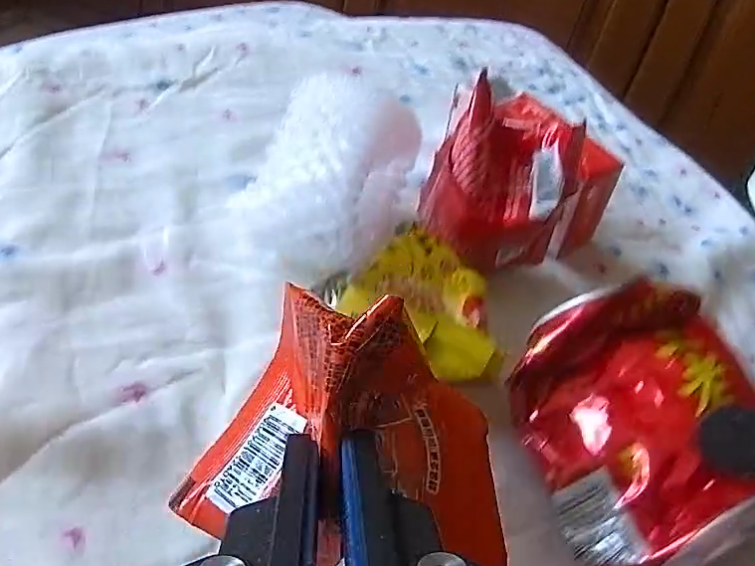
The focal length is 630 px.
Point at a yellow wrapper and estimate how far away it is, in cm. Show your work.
Pixel: (429, 300)
Opposite edges: (368, 262), (497, 347)
Size in pixels = √((497 − 368)² + (347 − 262)²) = 154 px
True size ≈ 5.4 cm
Depth = focal length × true size ÷ size in pixels = 630 × 5.4 ÷ 154 = 22.1 cm
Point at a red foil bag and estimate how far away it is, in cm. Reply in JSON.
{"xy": [628, 409], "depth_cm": 18.9}
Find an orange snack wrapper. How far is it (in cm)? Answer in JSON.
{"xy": [369, 399], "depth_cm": 13.3}
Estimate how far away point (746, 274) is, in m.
0.32
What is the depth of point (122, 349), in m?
0.23
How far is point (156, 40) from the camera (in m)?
0.39
